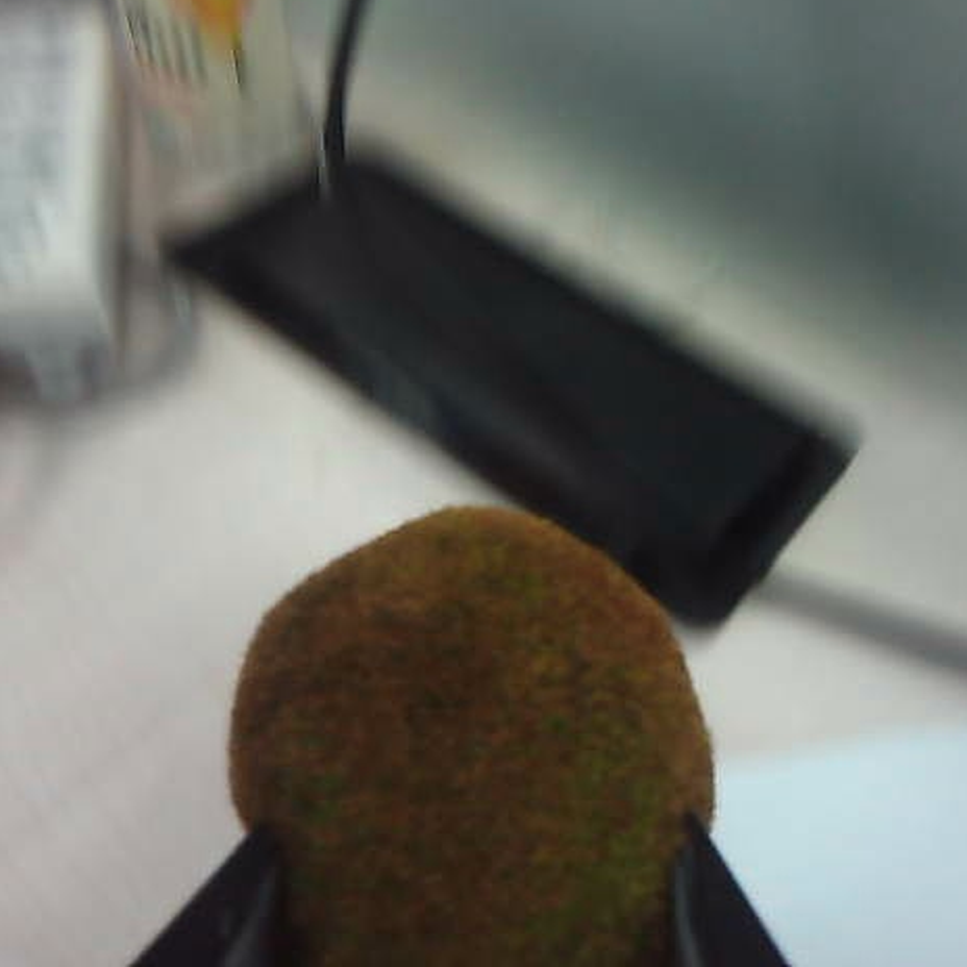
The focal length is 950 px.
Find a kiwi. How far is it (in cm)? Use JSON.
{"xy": [472, 749], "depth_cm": 9.5}
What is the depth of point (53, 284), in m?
0.30
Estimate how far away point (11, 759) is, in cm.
25.3
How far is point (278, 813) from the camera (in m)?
0.09
